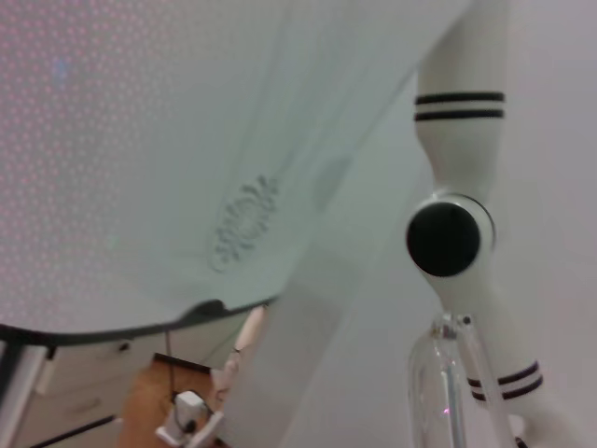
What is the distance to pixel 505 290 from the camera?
2.321 ft

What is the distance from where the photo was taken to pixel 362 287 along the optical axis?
770 millimetres

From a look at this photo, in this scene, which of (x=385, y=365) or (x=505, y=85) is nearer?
(x=505, y=85)

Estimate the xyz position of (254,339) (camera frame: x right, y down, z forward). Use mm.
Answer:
(-140, 315, 1563)

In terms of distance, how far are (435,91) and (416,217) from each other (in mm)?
98

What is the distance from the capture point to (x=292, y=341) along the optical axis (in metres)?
1.51

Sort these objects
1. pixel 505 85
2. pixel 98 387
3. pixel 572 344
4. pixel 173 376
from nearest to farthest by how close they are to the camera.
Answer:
pixel 505 85, pixel 572 344, pixel 98 387, pixel 173 376

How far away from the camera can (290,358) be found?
1.51m

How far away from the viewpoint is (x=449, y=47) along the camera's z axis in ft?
1.40

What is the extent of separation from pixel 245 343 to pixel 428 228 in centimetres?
164.2

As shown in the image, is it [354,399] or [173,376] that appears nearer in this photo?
[354,399]

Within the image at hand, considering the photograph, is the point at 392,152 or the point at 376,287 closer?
the point at 376,287

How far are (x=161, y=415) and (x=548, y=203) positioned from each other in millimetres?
1407

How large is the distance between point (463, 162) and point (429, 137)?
34mm

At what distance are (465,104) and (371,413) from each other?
48.2cm

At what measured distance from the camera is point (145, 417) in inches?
66.38

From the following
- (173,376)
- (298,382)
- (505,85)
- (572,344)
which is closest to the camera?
(505,85)

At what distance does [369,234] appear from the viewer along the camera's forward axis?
1.43 meters

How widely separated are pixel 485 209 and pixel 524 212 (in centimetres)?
28.1

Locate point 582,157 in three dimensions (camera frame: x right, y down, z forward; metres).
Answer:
(0.326, -0.080, 0.670)

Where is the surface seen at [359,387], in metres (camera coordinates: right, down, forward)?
(0.075, 0.221, 0.772)

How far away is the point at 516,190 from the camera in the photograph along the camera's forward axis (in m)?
0.70

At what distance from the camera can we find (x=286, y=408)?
152.2cm
